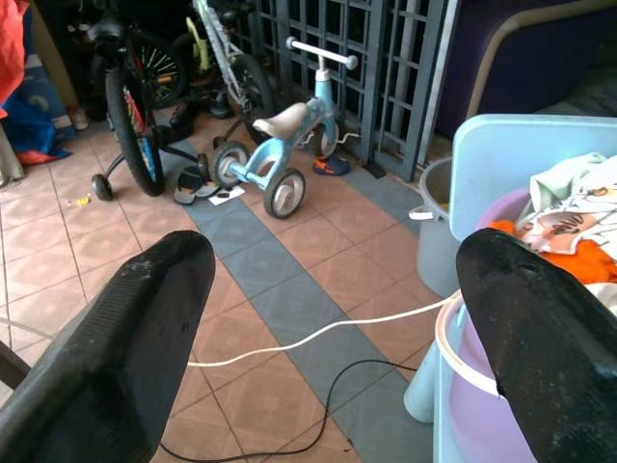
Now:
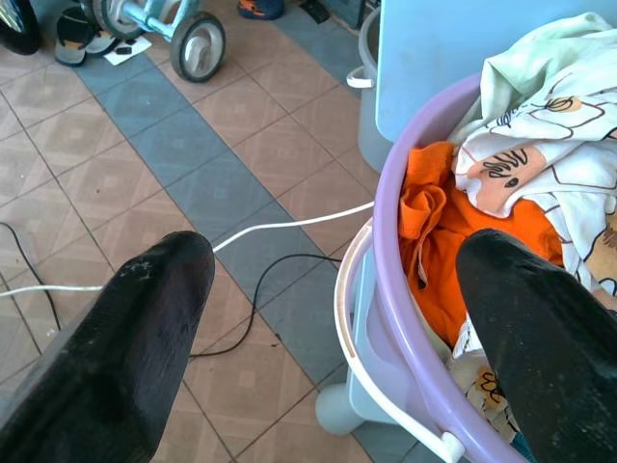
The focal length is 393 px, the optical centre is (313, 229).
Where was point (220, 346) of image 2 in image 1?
[293, 447]
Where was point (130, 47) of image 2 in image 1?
[228, 193]
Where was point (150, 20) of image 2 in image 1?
[249, 174]
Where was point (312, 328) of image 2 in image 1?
[383, 435]
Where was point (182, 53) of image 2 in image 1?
[274, 196]
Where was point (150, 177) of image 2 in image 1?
[238, 291]
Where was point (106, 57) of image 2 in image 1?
[210, 199]
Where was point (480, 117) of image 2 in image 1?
[533, 211]
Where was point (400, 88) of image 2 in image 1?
[470, 201]
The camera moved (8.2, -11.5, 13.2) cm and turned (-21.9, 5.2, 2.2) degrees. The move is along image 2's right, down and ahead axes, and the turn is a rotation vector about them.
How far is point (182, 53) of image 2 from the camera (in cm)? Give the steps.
Match in image 1: (274, 196)
Lens distortion: small
With the camera's turn undone = (274, 196) rotated by (21.9, -5.2, -2.2) degrees = (226, 32)
Shift in x = 226 - 182 = 44 px
Pixels from centre = 226 - 313 = -87 px
Depth = (focal length * move right - pixels from centre * move ahead) / shift = (393 * 8.2 - (-87) * 13.2) / 44 = (3222.6 - (-1148.4)) / 44 = 4371 / 44 = 99.3 cm
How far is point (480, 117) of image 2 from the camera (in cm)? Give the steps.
Match in image 1: (533, 211)
Lens distortion: small
With the camera's turn undone = (533, 211) rotated by (21.9, -5.2, -2.2) degrees = (503, 46)
Shift in y = 46 - 117 = -71 px
Pixels from centre = 46 - 229 = -183 px
Depth = (focal length * move down - pixels from centre * move ahead) / shift = (393 * (-11.5) - (-183) * 13.2) / (-71) = (-4519.5 - (-2415.6)) / (-71) = -2103.9 / (-71) = 29.6 cm
